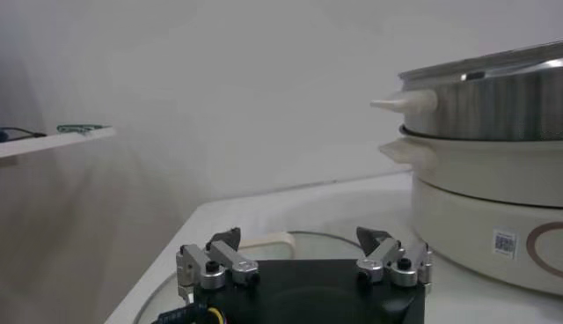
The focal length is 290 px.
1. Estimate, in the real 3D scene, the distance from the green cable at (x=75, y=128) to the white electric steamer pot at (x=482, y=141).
0.570 m.
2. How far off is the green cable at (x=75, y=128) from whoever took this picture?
0.476 m.
